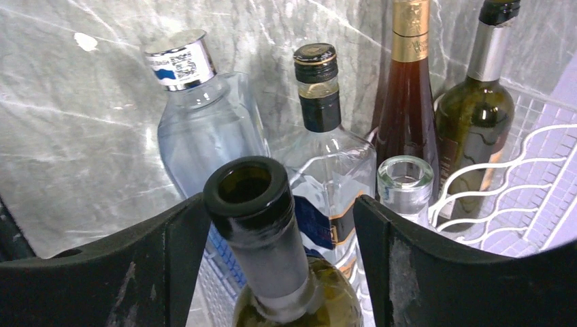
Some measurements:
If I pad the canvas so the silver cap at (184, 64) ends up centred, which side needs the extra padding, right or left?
Left
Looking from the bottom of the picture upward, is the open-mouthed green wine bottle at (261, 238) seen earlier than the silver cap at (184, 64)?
Yes
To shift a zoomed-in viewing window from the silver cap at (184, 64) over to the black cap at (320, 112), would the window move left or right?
Right
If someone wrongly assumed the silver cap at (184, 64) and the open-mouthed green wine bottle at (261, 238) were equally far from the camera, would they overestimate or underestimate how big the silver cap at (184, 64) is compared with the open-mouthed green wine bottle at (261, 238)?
Underestimate
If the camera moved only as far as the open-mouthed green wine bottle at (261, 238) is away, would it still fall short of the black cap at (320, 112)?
Yes
